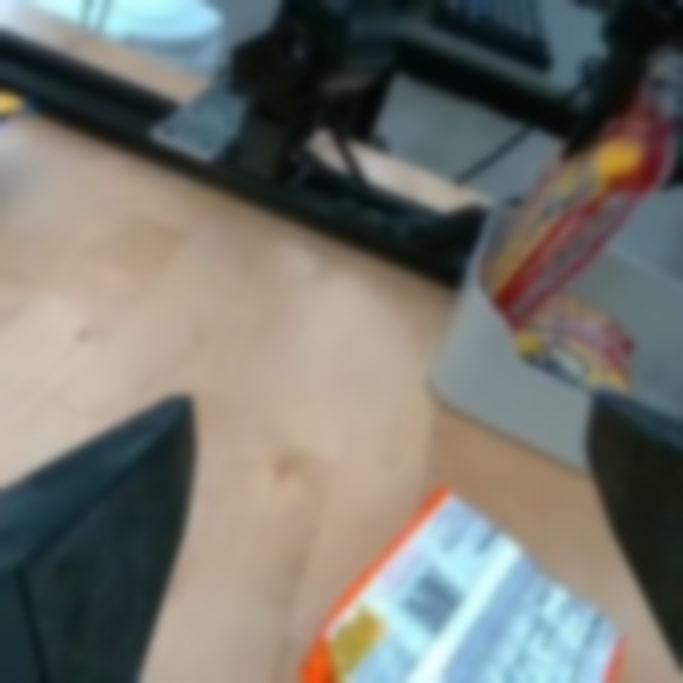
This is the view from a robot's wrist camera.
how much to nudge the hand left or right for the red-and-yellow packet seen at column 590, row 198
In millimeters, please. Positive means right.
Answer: 124
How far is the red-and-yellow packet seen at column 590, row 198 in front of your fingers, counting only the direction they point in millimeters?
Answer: 253
